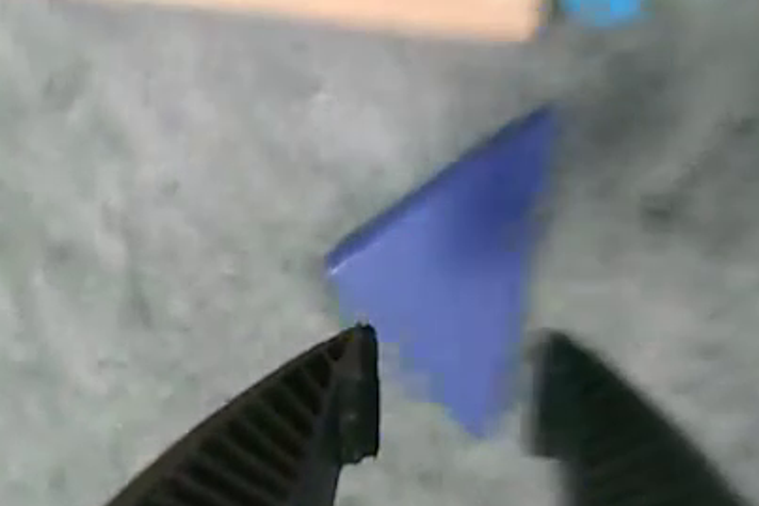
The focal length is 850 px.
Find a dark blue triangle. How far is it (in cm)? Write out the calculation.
Pixel: (458, 269)
Edges: (342, 242), (528, 274)
Span in pixels = sqrt((528 - 342)^2 + (274 - 242)^2) = 189 px
Actual span ≈ 3.4 cm
Distance from the camera = focal length * actual span / span in pixels = 850 * 3.4 / 189 = 15.3 cm
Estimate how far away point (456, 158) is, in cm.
14.6
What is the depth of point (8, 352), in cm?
16.4
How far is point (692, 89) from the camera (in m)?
0.140
